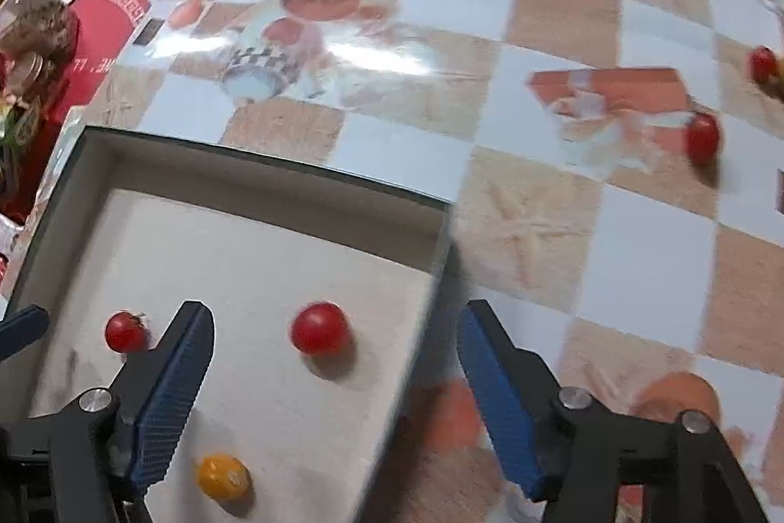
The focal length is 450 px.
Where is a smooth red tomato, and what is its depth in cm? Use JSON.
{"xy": [322, 324], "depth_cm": 17.2}
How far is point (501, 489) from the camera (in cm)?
14.8
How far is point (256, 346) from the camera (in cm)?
19.5
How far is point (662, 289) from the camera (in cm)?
15.9
